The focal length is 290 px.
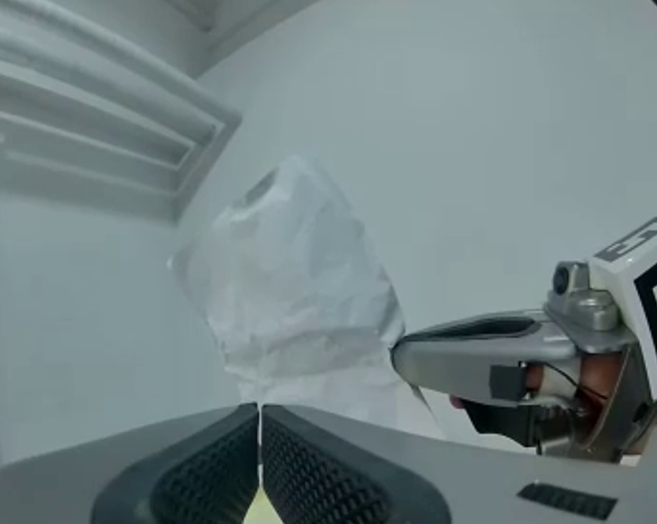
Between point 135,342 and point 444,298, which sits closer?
point 444,298

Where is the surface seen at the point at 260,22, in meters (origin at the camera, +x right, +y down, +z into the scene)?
(-0.351, -1.528, 1.506)

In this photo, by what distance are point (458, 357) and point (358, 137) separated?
40.01 inches

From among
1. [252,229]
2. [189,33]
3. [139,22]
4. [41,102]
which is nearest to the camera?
[252,229]

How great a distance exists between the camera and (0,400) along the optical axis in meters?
0.56

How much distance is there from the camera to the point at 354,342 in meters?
0.20

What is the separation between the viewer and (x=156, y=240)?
1336mm

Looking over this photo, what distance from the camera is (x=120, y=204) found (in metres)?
1.15

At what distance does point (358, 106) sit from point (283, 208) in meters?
1.03

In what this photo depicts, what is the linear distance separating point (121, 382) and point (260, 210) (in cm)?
137.9

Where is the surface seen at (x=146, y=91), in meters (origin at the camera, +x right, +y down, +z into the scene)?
(-0.722, -0.740, 0.959)

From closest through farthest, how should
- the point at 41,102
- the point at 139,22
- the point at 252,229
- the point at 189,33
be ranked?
the point at 252,229
the point at 41,102
the point at 139,22
the point at 189,33

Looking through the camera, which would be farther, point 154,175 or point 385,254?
point 154,175

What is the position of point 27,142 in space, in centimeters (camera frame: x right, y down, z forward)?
(-119.3, -52.4, 74.3)

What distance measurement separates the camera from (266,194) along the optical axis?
200 mm

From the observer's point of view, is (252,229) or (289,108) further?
(289,108)

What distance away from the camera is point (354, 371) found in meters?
0.20

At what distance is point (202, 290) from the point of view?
210 millimetres

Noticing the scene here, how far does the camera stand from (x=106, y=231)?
1.08 meters

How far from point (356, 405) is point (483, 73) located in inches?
43.93

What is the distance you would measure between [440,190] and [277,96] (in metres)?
0.83

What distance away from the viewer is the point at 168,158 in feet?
4.70

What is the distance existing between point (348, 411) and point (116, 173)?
4.939 feet
